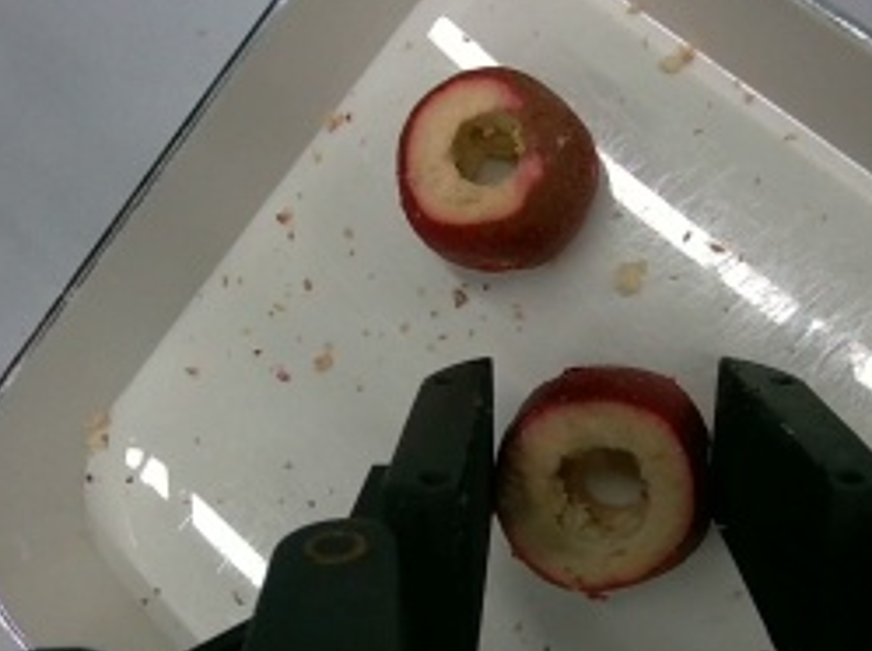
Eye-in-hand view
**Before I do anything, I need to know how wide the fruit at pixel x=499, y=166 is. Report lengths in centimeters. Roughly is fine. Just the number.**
3

